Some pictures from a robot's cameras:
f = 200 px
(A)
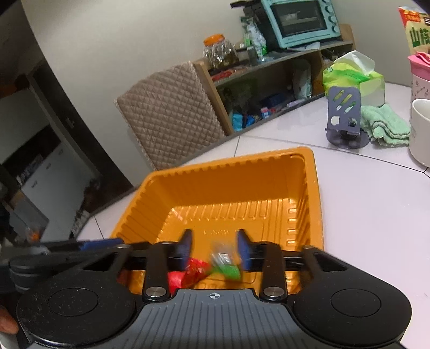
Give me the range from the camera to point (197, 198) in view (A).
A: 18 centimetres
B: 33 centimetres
B
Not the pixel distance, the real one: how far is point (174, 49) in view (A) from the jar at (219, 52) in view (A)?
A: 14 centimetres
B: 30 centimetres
B
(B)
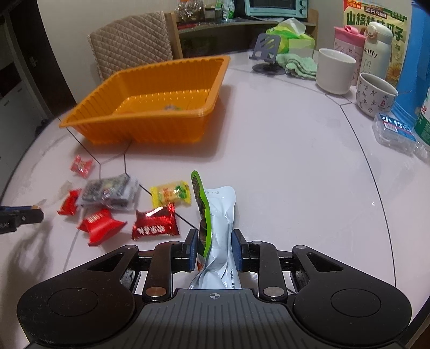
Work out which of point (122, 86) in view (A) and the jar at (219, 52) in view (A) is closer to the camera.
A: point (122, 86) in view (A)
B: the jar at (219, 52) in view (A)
B
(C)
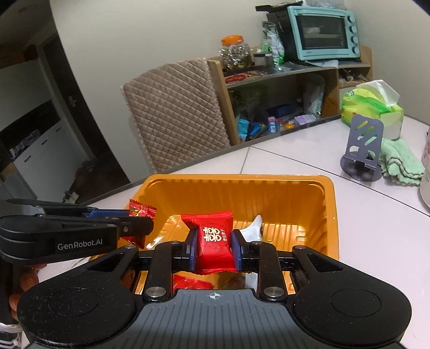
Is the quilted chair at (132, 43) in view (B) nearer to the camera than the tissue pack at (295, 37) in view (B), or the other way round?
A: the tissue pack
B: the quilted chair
A
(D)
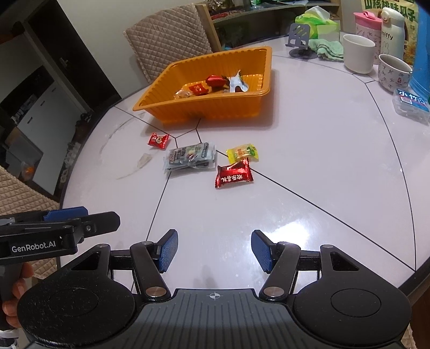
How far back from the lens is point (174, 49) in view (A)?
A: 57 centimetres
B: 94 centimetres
B
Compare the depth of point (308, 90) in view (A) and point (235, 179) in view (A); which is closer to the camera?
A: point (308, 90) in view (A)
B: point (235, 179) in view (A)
B
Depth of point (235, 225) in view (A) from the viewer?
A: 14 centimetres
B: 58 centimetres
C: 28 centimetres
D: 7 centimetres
C
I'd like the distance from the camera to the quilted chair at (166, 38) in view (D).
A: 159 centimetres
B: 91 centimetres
B
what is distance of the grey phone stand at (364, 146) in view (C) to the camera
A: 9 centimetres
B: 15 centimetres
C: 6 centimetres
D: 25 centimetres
D
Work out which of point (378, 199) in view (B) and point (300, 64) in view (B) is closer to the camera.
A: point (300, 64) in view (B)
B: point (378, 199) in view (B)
B
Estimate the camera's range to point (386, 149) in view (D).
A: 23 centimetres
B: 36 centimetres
A
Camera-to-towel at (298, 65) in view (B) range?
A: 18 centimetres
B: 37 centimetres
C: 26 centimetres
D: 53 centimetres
B
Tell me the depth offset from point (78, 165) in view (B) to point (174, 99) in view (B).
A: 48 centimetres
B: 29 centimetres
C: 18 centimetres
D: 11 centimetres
D
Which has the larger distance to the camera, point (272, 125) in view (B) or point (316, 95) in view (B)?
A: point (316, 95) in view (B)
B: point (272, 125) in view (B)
A
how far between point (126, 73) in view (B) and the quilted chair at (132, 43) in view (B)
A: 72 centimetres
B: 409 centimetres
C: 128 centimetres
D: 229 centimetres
A
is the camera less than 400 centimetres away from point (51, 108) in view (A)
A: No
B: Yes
B
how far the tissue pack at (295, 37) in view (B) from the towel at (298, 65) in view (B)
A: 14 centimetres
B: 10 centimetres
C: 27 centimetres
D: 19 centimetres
A
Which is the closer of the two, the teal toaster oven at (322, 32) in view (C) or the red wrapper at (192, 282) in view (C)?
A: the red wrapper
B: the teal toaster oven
A
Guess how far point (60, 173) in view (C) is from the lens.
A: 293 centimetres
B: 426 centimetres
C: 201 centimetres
C
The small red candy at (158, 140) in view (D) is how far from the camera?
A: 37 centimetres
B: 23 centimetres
A
